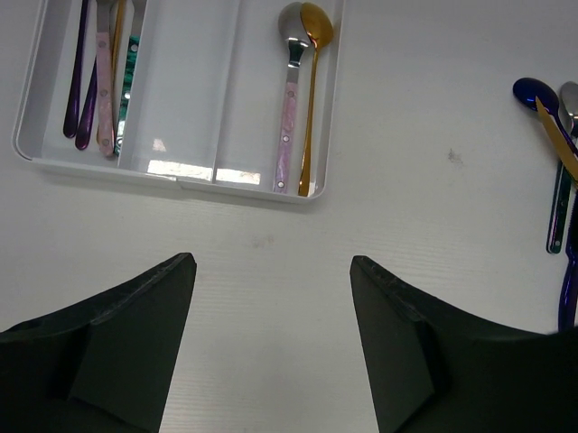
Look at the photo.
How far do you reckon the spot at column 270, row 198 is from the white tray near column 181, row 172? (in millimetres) 89 mm
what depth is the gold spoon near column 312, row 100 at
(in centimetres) 35.9 cm
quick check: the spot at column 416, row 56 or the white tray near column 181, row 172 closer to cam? the white tray near column 181, row 172
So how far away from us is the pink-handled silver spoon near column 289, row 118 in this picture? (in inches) 14.0 in
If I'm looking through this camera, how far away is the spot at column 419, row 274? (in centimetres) 36.7 cm
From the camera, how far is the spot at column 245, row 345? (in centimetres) 33.5 cm
